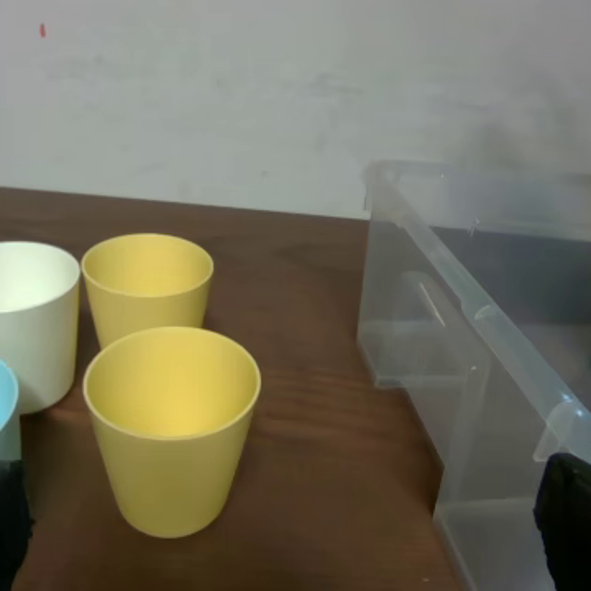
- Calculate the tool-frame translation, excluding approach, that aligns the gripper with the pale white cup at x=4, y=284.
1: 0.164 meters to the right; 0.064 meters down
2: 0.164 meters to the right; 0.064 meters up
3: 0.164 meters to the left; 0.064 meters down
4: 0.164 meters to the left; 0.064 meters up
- 3
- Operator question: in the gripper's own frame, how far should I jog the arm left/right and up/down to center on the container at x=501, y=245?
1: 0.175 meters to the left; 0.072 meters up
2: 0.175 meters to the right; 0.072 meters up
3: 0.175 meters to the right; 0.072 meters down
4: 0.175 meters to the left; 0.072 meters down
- 3
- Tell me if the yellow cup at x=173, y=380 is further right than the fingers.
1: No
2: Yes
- 1
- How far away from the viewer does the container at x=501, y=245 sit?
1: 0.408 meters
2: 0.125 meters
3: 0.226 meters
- 1
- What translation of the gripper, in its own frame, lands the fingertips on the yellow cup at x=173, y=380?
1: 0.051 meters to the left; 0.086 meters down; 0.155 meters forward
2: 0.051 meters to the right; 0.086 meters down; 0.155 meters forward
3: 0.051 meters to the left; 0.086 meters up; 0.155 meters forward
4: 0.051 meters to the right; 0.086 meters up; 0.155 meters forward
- 1
